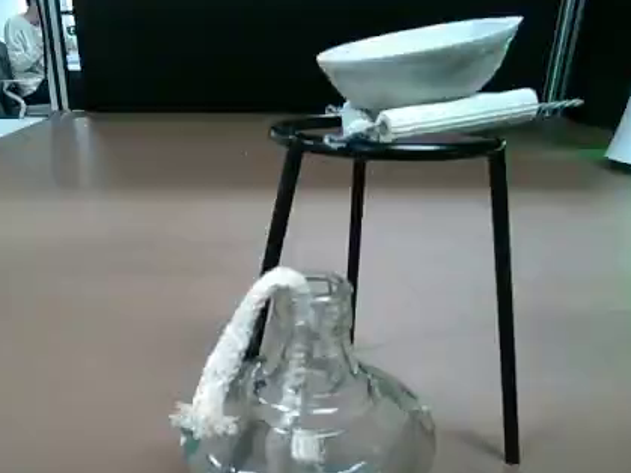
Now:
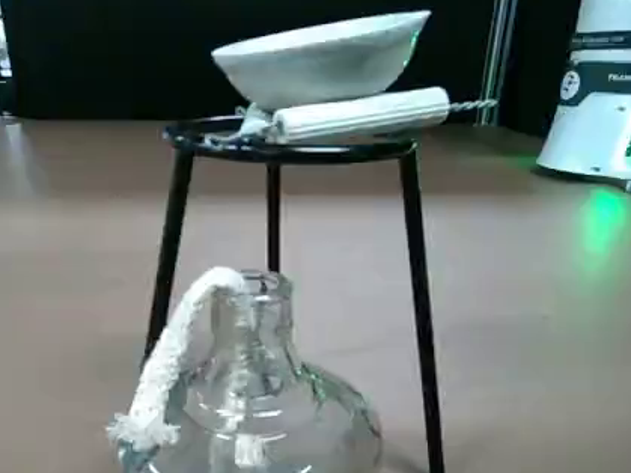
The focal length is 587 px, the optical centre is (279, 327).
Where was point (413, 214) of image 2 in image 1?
[500, 212]
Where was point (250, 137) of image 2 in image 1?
[357, 136]
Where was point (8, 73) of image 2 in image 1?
[76, 67]
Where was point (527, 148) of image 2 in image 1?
[594, 140]
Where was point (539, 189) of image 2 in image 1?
[608, 183]
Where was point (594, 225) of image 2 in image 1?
out of view
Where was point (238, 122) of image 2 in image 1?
[336, 121]
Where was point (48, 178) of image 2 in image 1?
[121, 170]
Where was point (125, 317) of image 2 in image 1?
[206, 302]
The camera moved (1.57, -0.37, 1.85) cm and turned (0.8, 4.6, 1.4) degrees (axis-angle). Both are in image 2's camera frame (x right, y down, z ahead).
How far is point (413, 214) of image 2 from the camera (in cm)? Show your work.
Same point in image 1: (500, 212)
Lens distortion: small
With the camera's turn undone = (500, 212) rotated by (-0.8, -4.6, -1.4) degrees = (445, 219)
Shift in x = 445 - 413 = 32 px
Pixels from centre = 445 - 279 = 166 px
Depth = (focal length · move right - pixels from centre · move ahead) / shift = (587 · 1.57 - 166 · 1.85) / 32 = (921.59 - 307.1) / 32 = 614.49 / 32 = 19.2 cm
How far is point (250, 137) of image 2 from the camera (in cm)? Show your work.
Same point in image 1: (357, 136)
Lens distortion: small
With the camera's turn undone = (357, 136) rotated by (-0.8, -4.6, -1.4) degrees = (305, 145)
Shift in x = 305 - 250 = 55 px
Pixels from centre = 305 - 279 = 26 px
Depth = (focal length · move right - pixels from centre · move ahead) / shift = (587 · 1.57 - 26 · 1.85) / 55 = (921.59 - 48.1) / 55 = 873.49 / 55 = 15.9 cm
